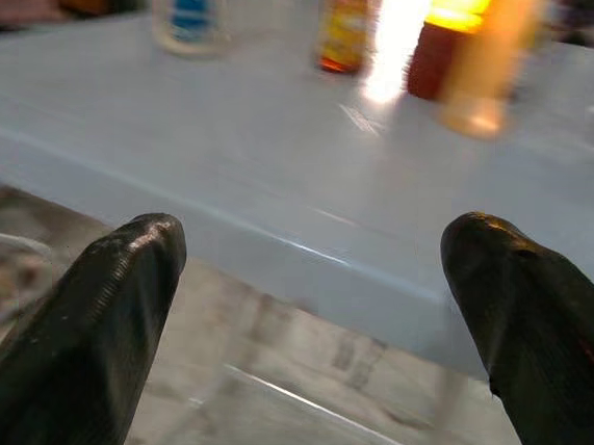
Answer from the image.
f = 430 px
The estimated depth of the surface at (349, 213) from the camera is 25.2 cm.
The surface at (368, 40) has a depth from the camera of 44.4 cm.
Between the surface at (465, 36) and the surface at (117, 135), the one lying at greater depth is the surface at (465, 36).
For the surface at (127, 140) versus the surface at (329, 35), closer to the camera is the surface at (127, 140).
The direct distance between the surface at (349, 213) and the surface at (368, 40) works out to 27.2 cm.
